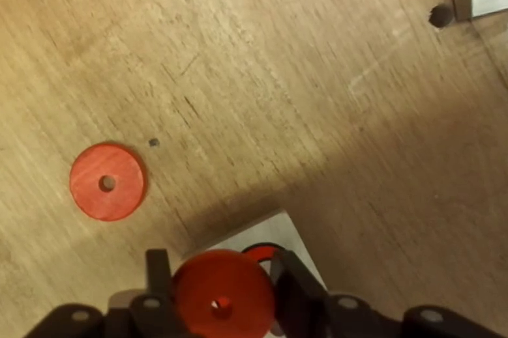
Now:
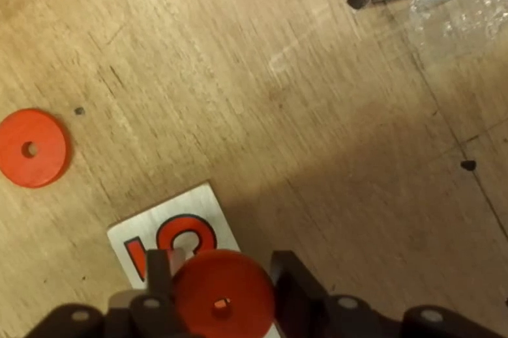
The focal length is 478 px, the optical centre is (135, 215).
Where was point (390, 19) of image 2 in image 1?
[475, 36]
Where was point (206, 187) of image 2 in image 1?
[284, 213]
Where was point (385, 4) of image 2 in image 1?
[469, 21]
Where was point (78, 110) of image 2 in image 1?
[152, 141]
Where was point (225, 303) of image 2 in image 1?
moved
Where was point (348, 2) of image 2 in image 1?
[430, 21]
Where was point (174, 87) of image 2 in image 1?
[250, 115]
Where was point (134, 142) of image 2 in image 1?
[210, 171]
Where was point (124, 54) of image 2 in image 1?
[199, 84]
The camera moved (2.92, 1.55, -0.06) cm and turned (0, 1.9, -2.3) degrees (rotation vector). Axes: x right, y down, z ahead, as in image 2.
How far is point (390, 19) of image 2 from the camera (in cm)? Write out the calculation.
Match in image 1: (475, 36)
Lens distortion: small
Without the rotation = (475, 36) rotated by (0, -1.9, 2.3) degrees = (458, 53)
Disparity in x = 458 - 390 = 68 px
Pixels from centre = 458 - 135 = 323 px
Depth = (focal length · move right - pixels from centre · move ahead) / disparity = (478 · 2.92 - 323 · (-0.06)) / 68 = (1395.76 - (-19.38)) / 68 = 1415.14 / 68 = 20.8 cm
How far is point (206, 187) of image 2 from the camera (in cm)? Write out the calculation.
Match in image 1: (284, 213)
Lens distortion: small
Without the rotation = (284, 213) rotated by (0, -1.9, 2.3) degrees = (267, 219)
Disparity in x = 267 - 206 = 61 px
Pixels from centre = 267 - 135 = 132 px
Depth = (focal length · move right - pixels from centre · move ahead) / disparity = (478 · 2.92 - 132 · (-0.06)) / 61 = (1395.76 - (-7.92)) / 61 = 1403.68 / 61 = 23.0 cm
